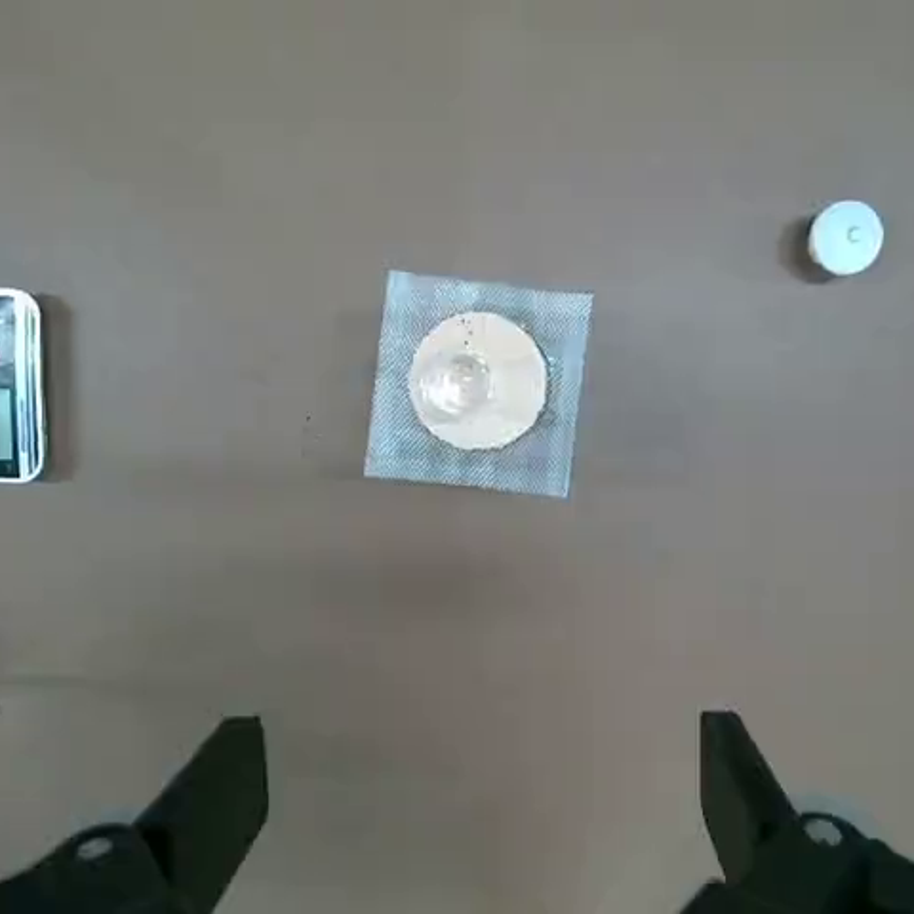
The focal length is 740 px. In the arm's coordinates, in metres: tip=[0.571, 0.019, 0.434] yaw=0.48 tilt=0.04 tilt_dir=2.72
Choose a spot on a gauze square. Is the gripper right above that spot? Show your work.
Gauze square: at (534, 465)
Where the gripper would land: (534, 483)
Offset right in the picture ~ 0.003 m
Offset up in the picture ~ 0.025 m
Picture right, in the arm's axes = (cos(yaw), sin(yaw)) = (cos(0.48), sin(0.48)) = (0.887, 0.462)
Picture up, in the arm's axes = (-sin(yaw), cos(yaw)) = (-0.462, 0.887)
Move = offset right * picture right + offset up * picture up = 0.003 * (0.887, 0.462) + 0.025 * (-0.462, 0.887) = (-0.009, 0.024) m
Target = tip + move = (0.571, 0.019) + (-0.009, 0.024) = (0.562, 0.043) m
Length of the move = sqrt((-0.009)**2 + 0.024**2) = 0.026 m
Lined up (within 0.02 m)? 0.026 >= 0.02, so no
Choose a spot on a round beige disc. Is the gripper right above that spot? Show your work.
Round beige disc: at (478, 376)
Where the gripper would land: (534, 483)
Offset right in the picture ~ -0.029 m
Offset up in the picture ~ 0.081 m
Picture right, in the arm's axes = (cos(yaw), sin(yaw)) = (cos(0.48), sin(0.48)) = (0.887, 0.462)
Picture up, in the arm's axes = (-sin(yaw), cos(yaw)) = (-0.462, 0.887)
Move = offset right * picture right + offset up * picture up = -0.029 * (0.887, 0.462) + 0.081 * (-0.462, 0.887) = (-0.063, 0.058) m
Target = tip + move = (0.571, 0.019) + (-0.063, 0.058) = (0.508, 0.077) m
Length of the move = sqrt((-0.063)**2 + 0.058**2) = 0.086 m
Lined up (within 0.02 m)? 0.086 >= 0.02, so no
